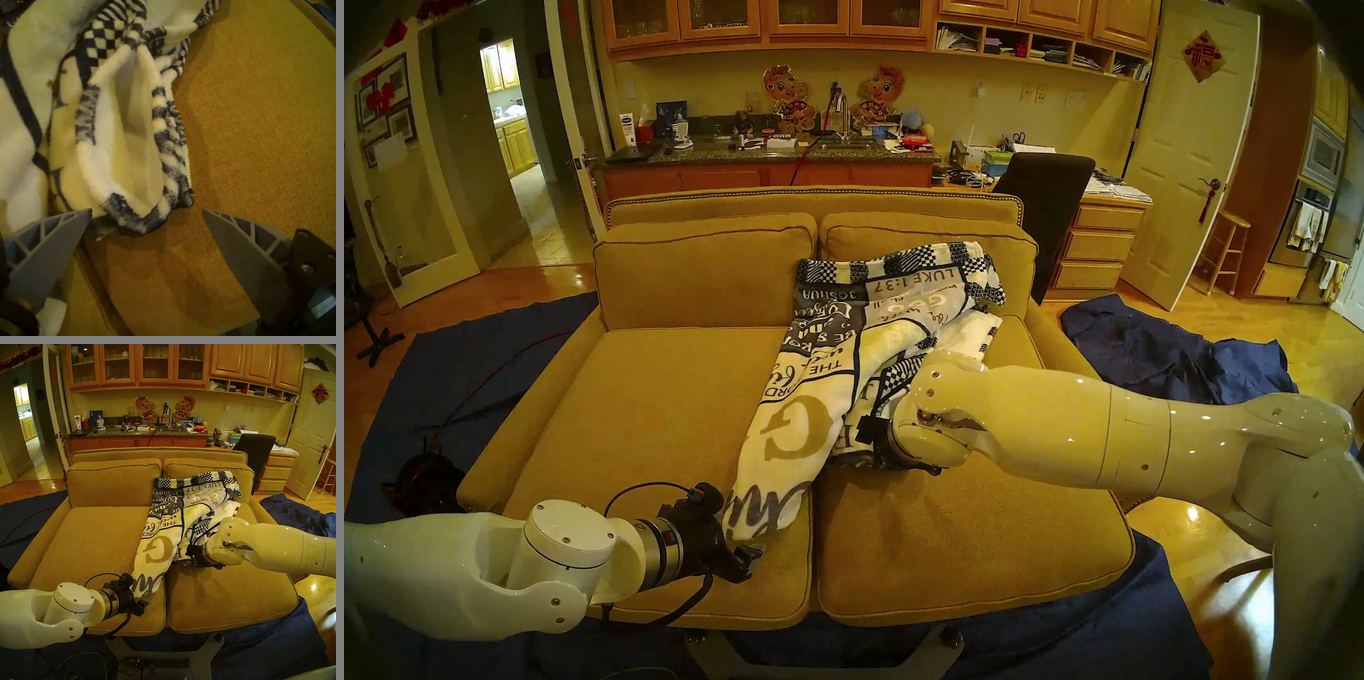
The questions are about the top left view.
pixel (x=7, y=231) vs pixel (x=166, y=260) nearer: Pixel (x=7, y=231)
pixel (x=166, y=260) to the blanket at pixel (x=121, y=140) dist: 14 centimetres
the blanket at pixel (x=121, y=140) distance to camera: 14 centimetres
distance between pixel (x=189, y=126) and pixel (x=133, y=9): 13 centimetres
camera range to pixel (x=133, y=34): 13 centimetres
less depth (pixel (x=133, y=9) vs pixel (x=164, y=54)): Pixel (x=133, y=9)
direct distance pixel (x=133, y=34)–pixel (x=164, y=54): 5 centimetres
depth of pixel (x=297, y=169): 17 centimetres
